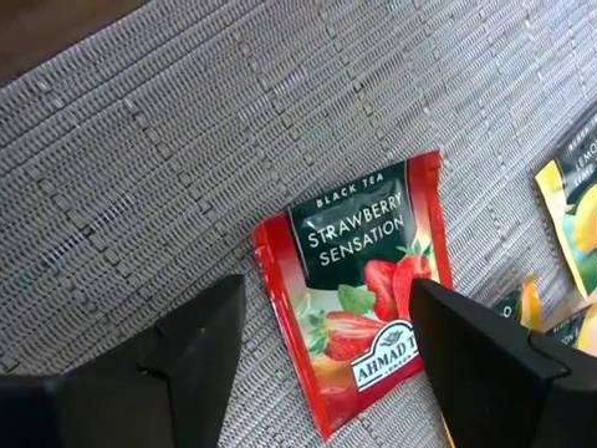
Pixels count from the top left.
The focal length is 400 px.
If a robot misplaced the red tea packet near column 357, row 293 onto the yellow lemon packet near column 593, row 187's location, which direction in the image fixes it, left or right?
Left
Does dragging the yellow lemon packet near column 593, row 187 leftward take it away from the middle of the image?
No
